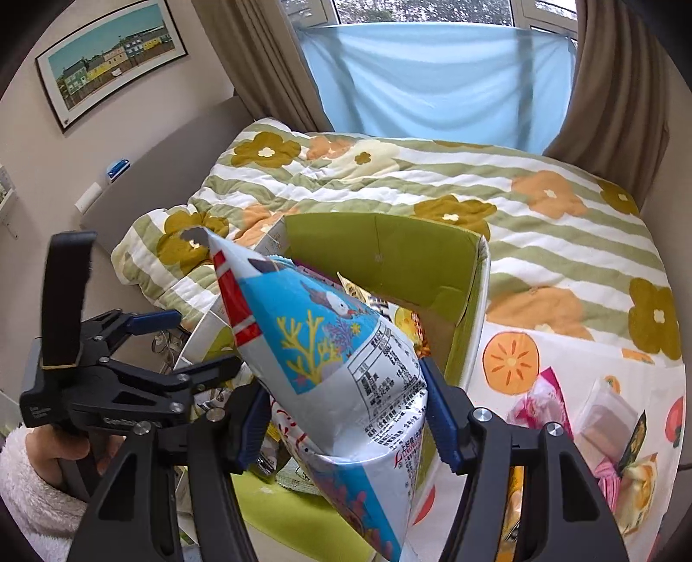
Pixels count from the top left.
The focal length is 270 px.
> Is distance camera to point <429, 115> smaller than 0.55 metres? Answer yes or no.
No
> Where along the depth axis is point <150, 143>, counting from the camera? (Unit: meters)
Roughly 0.796 metres
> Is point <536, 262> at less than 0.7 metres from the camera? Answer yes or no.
Yes
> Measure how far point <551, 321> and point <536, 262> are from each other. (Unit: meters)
Roughly 0.158 metres
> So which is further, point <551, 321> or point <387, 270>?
Point <551, 321>
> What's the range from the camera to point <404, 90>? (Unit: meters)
Roughly 0.982 metres
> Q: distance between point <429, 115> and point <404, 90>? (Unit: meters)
Roughly 0.181 metres
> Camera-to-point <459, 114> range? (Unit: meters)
Roughly 0.972 metres
